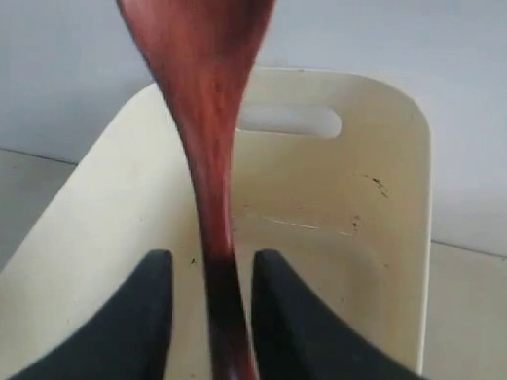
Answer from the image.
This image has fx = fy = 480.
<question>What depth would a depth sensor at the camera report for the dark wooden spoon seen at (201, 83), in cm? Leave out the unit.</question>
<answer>9.8</answer>
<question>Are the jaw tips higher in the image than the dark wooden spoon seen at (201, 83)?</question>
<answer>no</answer>
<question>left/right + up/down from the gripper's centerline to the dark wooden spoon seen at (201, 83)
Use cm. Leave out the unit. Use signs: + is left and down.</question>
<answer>[0.3, -5.2]</answer>
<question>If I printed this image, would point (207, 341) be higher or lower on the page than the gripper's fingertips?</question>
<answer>lower</answer>
